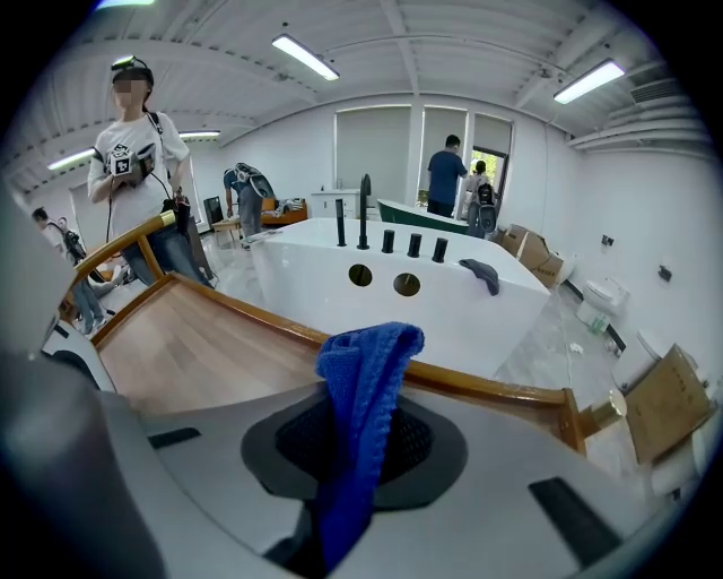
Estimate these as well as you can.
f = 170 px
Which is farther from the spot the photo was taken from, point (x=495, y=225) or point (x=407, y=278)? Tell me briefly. Farther: point (x=495, y=225)
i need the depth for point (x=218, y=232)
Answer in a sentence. Point (x=218, y=232) sits about 2.78 m away.
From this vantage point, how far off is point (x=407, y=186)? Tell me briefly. Roughly 2.93 m from the viewpoint.
